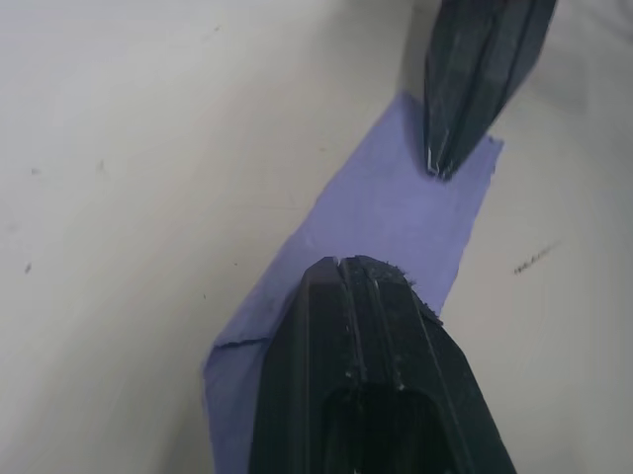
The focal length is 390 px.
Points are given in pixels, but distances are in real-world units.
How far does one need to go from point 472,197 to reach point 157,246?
92mm

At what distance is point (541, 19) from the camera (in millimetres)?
109

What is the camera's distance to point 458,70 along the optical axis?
0.112 m

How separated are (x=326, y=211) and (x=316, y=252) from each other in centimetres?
1.4

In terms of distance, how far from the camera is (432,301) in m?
0.102

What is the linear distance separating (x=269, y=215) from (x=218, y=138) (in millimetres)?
33

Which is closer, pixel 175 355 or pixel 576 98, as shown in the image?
pixel 175 355

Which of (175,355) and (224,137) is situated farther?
(224,137)

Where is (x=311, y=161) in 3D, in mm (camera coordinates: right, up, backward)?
(-2, 23, -121)

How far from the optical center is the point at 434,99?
0.117 metres

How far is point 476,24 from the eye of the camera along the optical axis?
0.110m

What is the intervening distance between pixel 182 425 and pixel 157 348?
18mm

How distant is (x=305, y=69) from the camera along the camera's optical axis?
0.140m

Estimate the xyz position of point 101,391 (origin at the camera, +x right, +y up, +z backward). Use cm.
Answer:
(-4.8, -3.5, -8.6)

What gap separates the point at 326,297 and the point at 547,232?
0.271 ft

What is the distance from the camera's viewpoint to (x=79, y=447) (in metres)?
0.082

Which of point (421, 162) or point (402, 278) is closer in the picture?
point (402, 278)

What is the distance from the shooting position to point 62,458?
0.081m

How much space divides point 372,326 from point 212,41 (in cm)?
12.5

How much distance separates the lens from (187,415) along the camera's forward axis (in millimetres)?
83

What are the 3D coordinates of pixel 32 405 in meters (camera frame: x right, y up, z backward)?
(-0.063, -0.038, -0.085)
